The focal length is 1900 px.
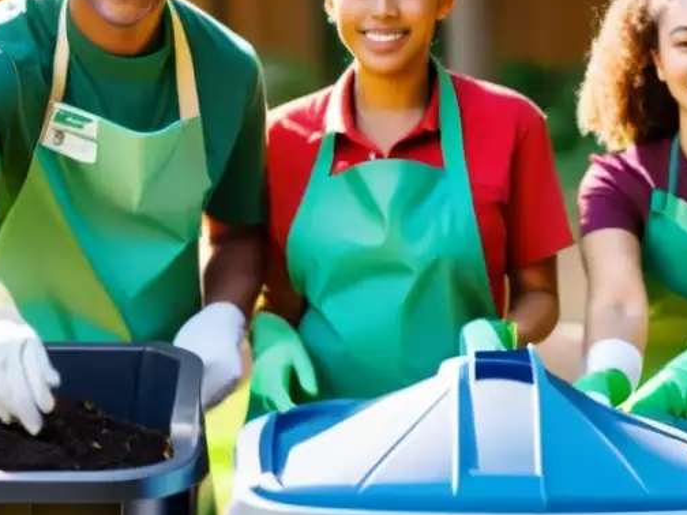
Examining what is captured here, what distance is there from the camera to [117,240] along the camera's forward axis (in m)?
3.00

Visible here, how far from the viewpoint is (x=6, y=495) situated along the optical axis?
6.97 feet

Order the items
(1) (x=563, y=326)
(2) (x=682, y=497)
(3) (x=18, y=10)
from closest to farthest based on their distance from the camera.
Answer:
(2) (x=682, y=497), (3) (x=18, y=10), (1) (x=563, y=326)

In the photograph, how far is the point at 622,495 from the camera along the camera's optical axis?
2.21m

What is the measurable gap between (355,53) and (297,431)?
2.59 ft

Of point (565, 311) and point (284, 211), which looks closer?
point (284, 211)

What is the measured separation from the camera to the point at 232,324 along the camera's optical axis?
2931mm

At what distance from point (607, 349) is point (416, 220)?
366mm

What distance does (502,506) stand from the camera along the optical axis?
219 cm

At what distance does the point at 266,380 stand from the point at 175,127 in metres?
0.43

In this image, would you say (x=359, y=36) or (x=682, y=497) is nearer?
(x=682, y=497)

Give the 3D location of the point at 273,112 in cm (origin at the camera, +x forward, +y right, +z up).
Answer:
(327, -12, 25)

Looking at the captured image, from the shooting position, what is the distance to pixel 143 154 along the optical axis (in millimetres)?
2930

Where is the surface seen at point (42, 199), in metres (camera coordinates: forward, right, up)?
(2.96, -0.47, 0.09)

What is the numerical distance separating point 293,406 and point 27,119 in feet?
2.11

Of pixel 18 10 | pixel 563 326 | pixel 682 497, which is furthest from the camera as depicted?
pixel 563 326

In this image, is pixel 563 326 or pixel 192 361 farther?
pixel 563 326

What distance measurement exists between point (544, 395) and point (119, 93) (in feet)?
3.26

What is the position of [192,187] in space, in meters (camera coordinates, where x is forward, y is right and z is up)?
(2.98, -0.24, 0.11)

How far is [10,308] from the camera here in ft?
8.18

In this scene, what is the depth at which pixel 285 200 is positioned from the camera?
3.12 meters

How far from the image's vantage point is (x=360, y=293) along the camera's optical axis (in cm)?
299

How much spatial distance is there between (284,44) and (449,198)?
1414cm
